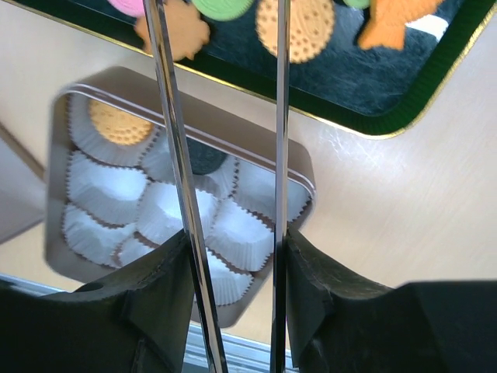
To put the black tray near (x=375, y=91) where the paper cup near (x=95, y=241) is, should it go right or left in the photo?
Left.
Judging by the image, which way, down or up, should the orange cookie near (x=311, y=15) go to reach the paper cup near (x=95, y=241)?
Down.
Which way, right or left, must a person slide the orange cookie near (x=311, y=15) in this image to put it in line with the gripper?
Left.
The orange cookie near (x=311, y=15) is the target. Does the paper cup near (x=95, y=241) need to go farther from the camera or closer to it to reach it? Answer with one word.
Closer.
To get to the orange cookie near (x=311, y=15), does the black tray near (x=375, y=91) need to travel up or down in the frame?
Up.
